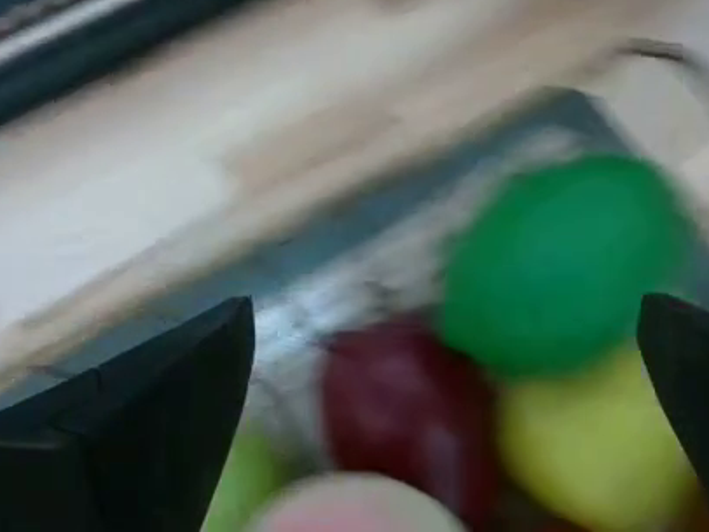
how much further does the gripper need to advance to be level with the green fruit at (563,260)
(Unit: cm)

Around 5.6 cm forward.

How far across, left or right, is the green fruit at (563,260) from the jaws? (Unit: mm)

About 39 mm to the right.

